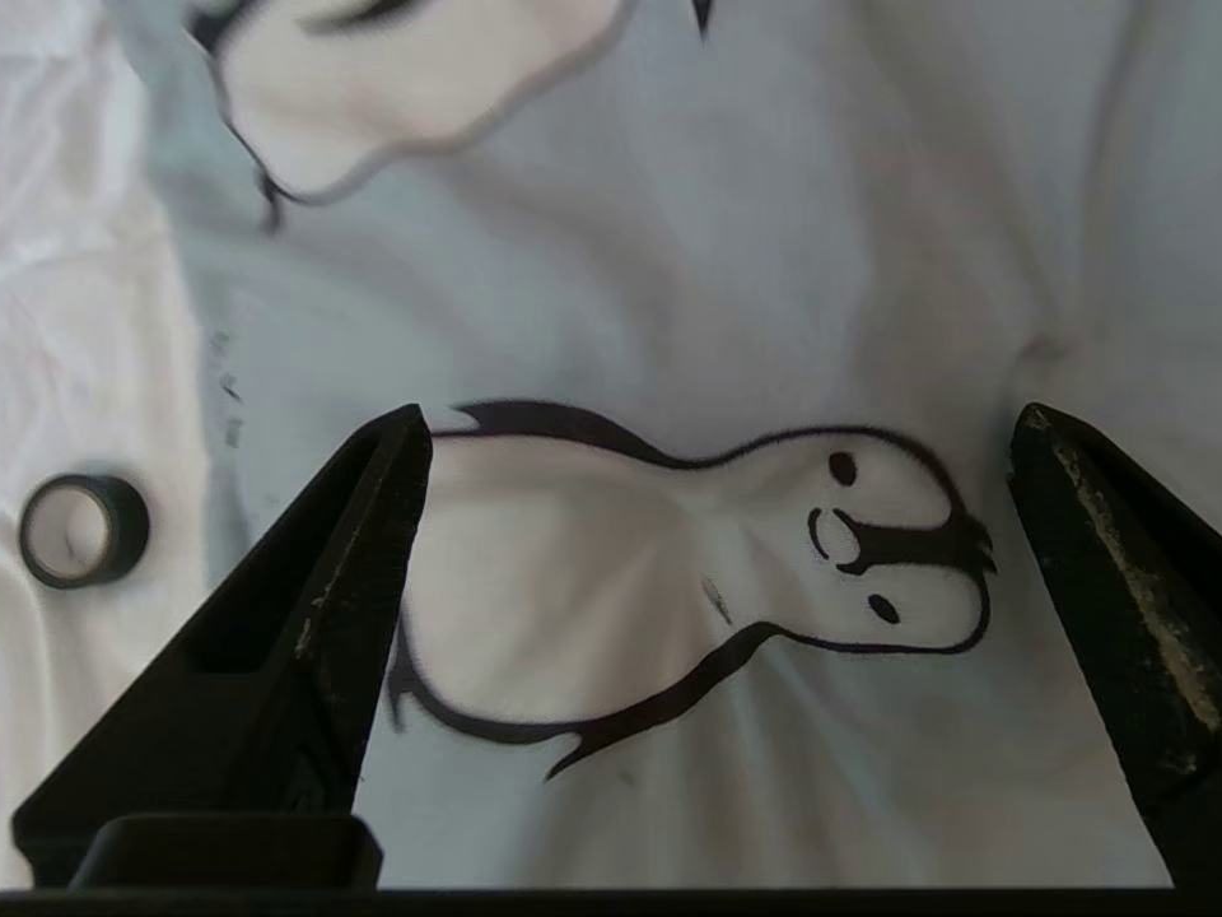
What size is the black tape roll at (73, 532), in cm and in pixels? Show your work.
True span ≈ 6.6 cm
Opposite edges: (19, 532), (148, 532)
Span in the image = 148 − 19 = 129 px
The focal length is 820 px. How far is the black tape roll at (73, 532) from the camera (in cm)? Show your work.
Depth = focal length × true span ÷ span in the image = 820 × 6.6 ÷ 129 = 42.0 cm
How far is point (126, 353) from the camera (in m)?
0.43
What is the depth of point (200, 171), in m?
0.45
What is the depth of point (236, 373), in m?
0.41
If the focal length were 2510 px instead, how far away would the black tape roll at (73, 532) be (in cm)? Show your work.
Depth = focal length × true span ÷ span in the image = 2510 × 6.6 ÷ 129 = 128.4 cm
